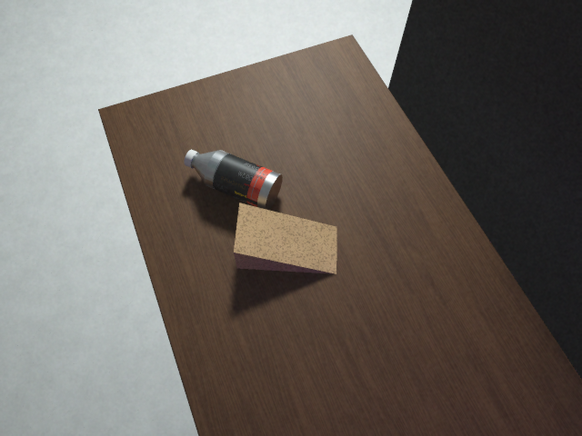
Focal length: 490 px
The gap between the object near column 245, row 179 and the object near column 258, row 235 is 1.0 centimetres.
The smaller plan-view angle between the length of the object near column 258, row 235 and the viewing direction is 89°.
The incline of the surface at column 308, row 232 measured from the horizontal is 22°.
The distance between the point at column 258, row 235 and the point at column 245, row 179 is 10.0 centimetres.
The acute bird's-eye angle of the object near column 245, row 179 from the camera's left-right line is 25°.
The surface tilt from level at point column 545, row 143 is 90°.
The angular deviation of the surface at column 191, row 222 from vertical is 90°.
